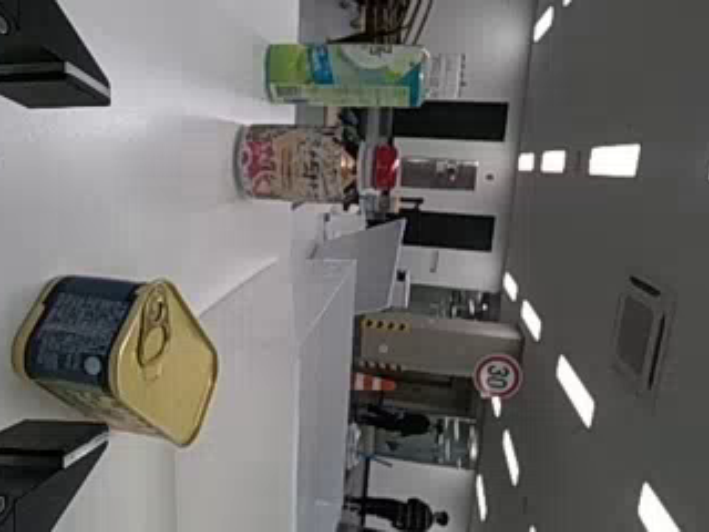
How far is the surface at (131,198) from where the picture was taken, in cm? It's 25.9cm away.
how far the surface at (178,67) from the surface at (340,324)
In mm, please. Somewhere around 368mm.
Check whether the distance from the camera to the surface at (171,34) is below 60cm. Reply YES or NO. YES
